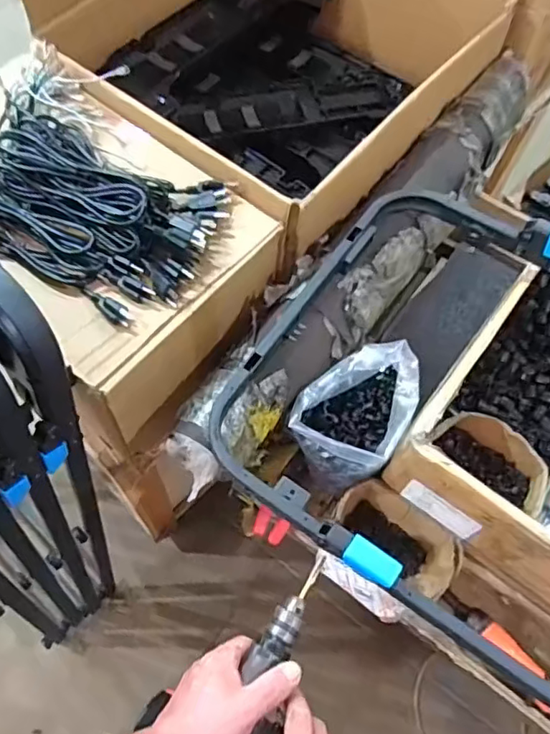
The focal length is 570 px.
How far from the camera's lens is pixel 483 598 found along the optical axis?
0.863 m

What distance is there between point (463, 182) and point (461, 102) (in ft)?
0.557

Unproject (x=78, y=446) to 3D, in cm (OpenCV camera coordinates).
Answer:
(-27.4, 11.0, 76.5)

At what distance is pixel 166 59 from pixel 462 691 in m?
1.476

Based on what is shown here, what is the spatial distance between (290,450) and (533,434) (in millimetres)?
357

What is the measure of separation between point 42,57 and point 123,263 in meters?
0.380

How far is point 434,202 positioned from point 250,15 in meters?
0.538

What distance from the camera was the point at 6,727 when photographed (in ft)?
4.086

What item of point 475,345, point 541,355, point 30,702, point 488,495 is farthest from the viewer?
point 30,702

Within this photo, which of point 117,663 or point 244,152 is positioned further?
point 117,663

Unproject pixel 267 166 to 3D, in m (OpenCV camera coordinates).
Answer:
(-0.018, -0.338, 0.999)

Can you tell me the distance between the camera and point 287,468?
0.895 m

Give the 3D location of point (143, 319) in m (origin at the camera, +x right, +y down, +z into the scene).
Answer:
(-0.166, -0.058, 0.700)

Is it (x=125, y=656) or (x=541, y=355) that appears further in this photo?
(x=125, y=656)

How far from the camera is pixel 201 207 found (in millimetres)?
765

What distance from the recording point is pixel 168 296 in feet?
2.311

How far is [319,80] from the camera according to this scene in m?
1.116

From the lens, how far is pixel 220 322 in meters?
0.780

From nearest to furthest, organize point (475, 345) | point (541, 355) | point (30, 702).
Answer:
point (475, 345) → point (541, 355) → point (30, 702)

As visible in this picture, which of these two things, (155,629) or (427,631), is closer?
(427,631)

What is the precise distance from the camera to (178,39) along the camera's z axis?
1.043m

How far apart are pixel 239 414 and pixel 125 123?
47.3 cm

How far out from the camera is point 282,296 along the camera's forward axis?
2.579ft
